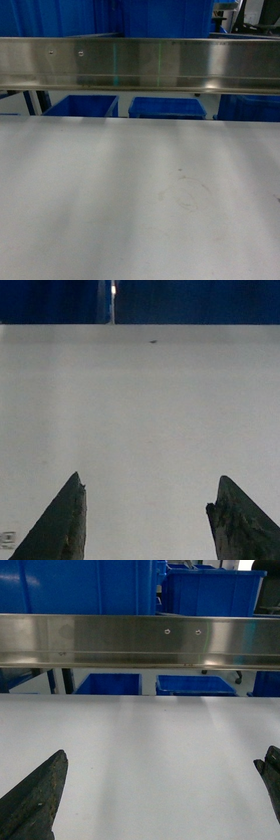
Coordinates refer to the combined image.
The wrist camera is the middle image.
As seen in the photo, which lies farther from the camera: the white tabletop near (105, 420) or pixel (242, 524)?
The white tabletop near (105, 420)
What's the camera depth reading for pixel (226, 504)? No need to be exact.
~91 mm
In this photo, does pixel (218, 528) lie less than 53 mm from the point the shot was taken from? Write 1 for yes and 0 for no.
0
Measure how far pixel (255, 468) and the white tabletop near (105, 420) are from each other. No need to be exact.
~128 mm
